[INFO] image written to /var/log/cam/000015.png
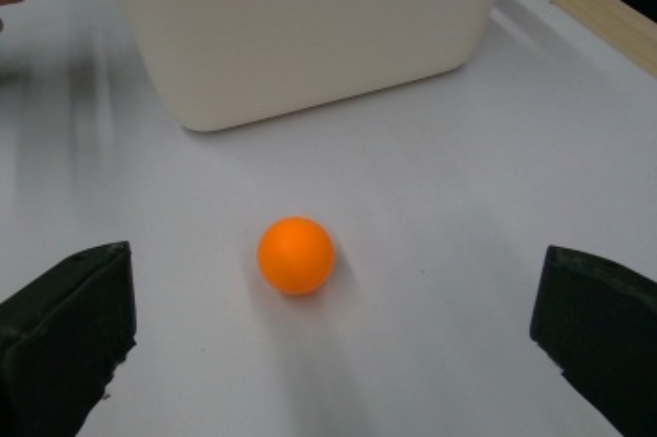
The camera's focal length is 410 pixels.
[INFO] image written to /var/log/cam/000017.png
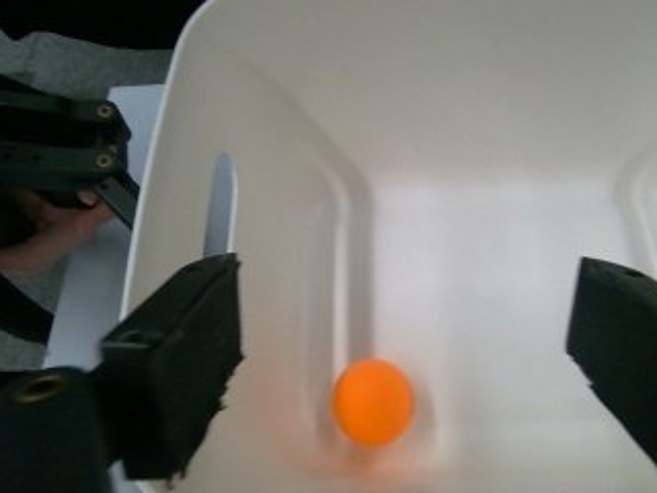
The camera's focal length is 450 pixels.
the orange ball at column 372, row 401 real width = 4 cm
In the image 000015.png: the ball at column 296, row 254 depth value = 20 cm
